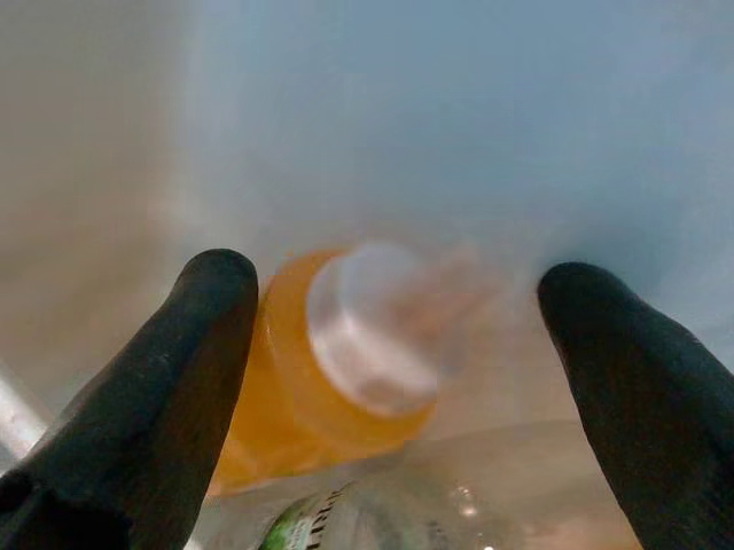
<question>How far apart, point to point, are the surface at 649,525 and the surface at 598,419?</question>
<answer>around 16 mm</answer>
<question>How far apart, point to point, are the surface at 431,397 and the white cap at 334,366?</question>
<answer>around 23 mm</answer>
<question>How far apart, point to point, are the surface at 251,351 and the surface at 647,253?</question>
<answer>around 86 mm</answer>
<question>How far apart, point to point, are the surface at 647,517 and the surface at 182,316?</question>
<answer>around 76 mm</answer>
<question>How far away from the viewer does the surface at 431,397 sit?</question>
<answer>around 101 mm</answer>
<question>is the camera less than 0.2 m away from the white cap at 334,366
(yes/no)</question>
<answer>yes</answer>
